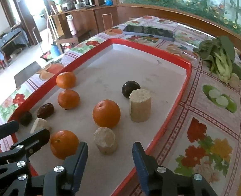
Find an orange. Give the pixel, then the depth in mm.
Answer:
(64, 144), 123 mm

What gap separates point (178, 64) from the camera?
0.232m

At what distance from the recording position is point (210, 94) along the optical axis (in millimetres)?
196

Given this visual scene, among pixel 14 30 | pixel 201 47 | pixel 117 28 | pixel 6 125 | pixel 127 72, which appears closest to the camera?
pixel 6 125

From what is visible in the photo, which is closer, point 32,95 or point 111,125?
point 111,125

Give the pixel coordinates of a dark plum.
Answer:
[131,89]

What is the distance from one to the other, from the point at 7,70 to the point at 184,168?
135.31 inches

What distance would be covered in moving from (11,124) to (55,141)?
0.283 ft

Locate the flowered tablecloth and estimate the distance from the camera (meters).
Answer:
[211,132], 0.151 meters

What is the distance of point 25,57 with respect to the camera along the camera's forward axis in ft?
7.564

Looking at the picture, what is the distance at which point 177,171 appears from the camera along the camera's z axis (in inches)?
4.83

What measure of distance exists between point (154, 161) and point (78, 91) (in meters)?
0.177

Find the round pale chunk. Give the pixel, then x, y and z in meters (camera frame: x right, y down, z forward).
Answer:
[105, 143], at (-0.015, 0.049, 0.129)

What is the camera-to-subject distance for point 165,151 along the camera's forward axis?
142mm

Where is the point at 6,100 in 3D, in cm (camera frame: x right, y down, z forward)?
(-26.8, -0.3, 21.3)

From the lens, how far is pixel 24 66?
1982 mm

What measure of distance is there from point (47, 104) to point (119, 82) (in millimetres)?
130

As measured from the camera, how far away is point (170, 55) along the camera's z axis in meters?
0.232

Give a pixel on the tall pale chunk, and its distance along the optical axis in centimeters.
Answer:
(140, 105), 15.1 centimeters

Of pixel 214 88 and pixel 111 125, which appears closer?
pixel 111 125

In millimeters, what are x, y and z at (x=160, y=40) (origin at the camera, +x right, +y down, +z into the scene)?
(120, -171, 341)

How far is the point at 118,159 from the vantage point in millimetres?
138
